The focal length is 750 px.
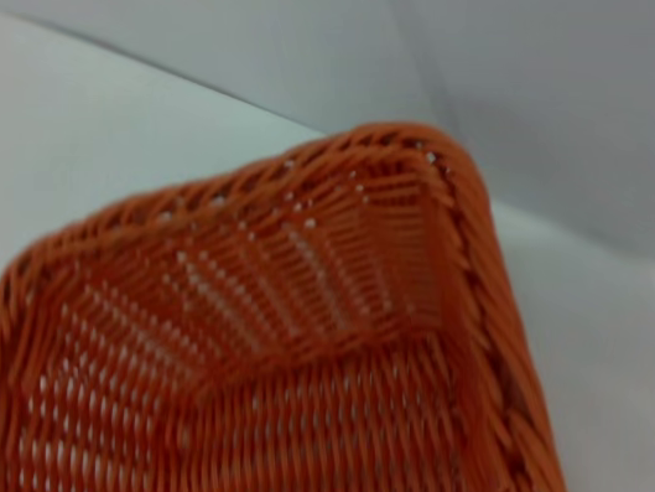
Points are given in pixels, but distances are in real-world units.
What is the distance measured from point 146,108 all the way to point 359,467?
302 mm

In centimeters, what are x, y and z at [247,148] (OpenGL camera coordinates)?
(-4.8, 5.8, -44.5)

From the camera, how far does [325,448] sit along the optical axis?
0.313 m

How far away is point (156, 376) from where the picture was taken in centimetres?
34.1

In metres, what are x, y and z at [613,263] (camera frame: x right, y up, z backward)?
(0.121, -0.007, -0.317)

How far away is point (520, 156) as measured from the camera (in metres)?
0.311

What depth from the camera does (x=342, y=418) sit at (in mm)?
318

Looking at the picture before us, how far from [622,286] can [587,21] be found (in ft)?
0.423

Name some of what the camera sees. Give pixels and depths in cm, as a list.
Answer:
- basket (258,404): 33.6 cm

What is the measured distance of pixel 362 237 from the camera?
0.299m

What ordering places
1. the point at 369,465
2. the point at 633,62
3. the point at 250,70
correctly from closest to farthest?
the point at 633,62
the point at 369,465
the point at 250,70

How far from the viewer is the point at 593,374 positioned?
0.295m

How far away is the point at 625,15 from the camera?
21.3 cm

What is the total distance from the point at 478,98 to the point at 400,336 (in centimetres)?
10.7

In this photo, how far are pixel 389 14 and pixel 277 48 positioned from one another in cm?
10.0

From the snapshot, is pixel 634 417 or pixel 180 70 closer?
pixel 634 417

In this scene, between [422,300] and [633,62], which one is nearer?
[633,62]

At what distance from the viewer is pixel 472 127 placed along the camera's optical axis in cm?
31.6
